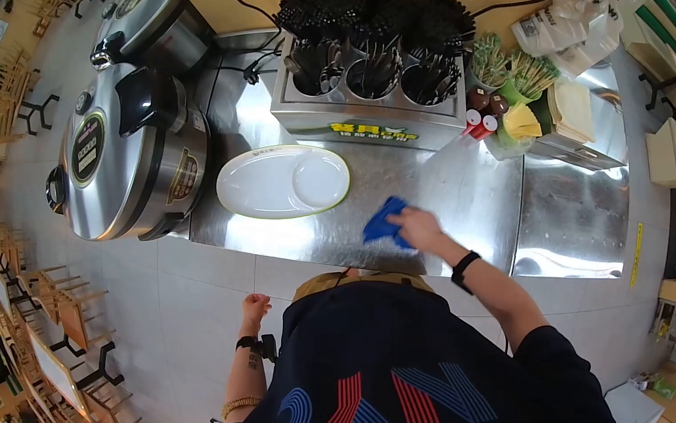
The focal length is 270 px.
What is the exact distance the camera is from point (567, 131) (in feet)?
1.802

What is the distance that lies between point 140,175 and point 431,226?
64.7 cm

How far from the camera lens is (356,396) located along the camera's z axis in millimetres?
221

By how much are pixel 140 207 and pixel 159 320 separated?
5.446 ft

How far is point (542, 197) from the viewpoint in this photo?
0.678 meters

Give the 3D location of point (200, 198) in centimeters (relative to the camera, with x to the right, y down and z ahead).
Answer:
(-40.3, -4.0, 72.5)

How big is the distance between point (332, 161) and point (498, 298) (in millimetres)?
483

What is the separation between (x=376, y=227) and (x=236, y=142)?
0.518m

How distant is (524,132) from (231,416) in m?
0.967

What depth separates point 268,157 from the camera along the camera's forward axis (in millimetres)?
695

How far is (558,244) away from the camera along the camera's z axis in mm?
675

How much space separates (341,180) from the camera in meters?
0.663

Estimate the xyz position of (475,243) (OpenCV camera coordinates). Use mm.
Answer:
(386, 88, 691)

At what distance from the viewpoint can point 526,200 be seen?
684 mm

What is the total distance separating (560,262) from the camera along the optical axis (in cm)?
173.1

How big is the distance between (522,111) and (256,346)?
94.1 cm

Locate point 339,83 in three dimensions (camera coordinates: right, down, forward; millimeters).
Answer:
(0, -256, 503)

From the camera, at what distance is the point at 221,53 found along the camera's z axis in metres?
0.753
